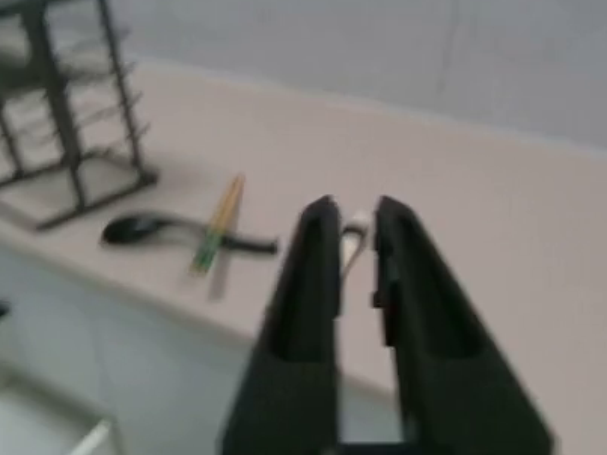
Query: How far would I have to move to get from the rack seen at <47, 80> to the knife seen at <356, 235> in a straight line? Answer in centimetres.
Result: Just about 31.5 centimetres.
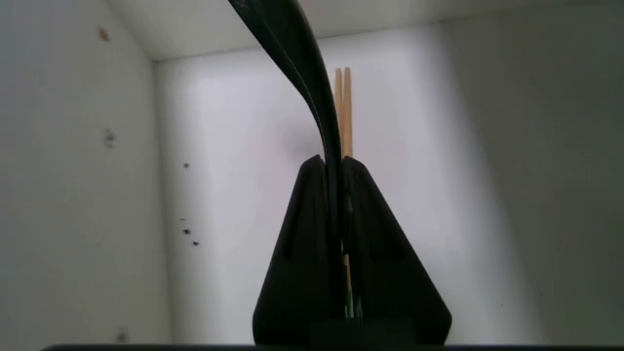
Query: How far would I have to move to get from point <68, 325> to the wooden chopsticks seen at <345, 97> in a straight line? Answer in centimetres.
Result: Just about 19.6 centimetres.
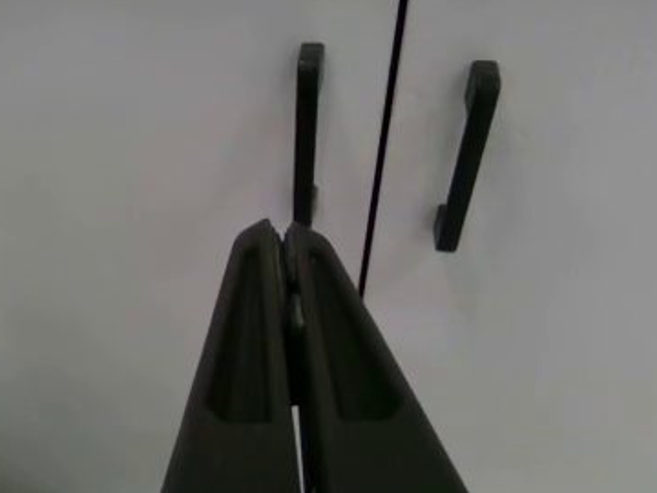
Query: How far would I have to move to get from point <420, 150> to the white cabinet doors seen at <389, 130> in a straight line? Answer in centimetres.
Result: Just about 2.2 centimetres.
